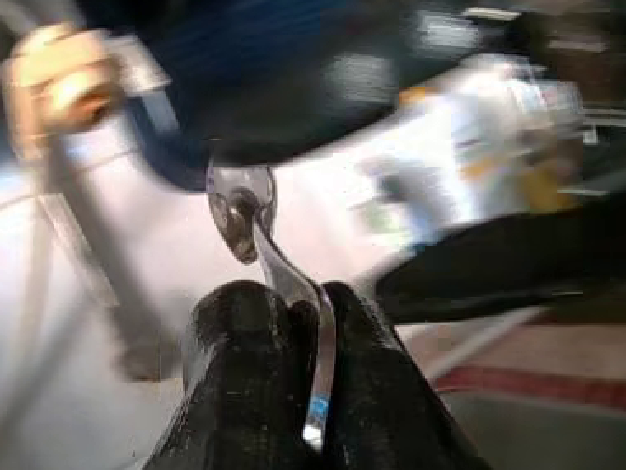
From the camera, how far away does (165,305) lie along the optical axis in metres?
0.546

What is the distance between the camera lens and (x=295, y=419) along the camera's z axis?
0.066 m

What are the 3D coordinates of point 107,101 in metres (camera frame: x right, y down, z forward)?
(-0.119, -0.077, 0.379)

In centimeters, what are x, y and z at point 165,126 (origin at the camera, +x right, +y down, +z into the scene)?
(-12.3, -9.0, 54.7)

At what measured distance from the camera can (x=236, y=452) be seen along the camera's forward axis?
59mm

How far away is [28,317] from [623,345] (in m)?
0.423

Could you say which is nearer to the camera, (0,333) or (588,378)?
(588,378)

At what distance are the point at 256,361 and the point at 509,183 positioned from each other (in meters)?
0.591

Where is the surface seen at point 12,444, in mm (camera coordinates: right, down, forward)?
(-230, 161, 480)

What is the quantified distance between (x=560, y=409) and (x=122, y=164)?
1.250 feet

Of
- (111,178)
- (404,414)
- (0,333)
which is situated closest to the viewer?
(404,414)

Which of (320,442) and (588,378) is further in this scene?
(588,378)

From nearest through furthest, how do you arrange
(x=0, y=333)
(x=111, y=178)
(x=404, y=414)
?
(x=404, y=414) → (x=0, y=333) → (x=111, y=178)

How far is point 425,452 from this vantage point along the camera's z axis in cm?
6.1

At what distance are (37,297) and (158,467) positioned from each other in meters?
0.489

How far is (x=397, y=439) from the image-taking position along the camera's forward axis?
62 millimetres

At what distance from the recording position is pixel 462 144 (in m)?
0.616

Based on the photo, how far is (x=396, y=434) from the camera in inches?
2.47

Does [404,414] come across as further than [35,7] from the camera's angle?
No

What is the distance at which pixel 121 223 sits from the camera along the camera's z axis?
1.782ft

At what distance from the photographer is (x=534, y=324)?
1.775 feet
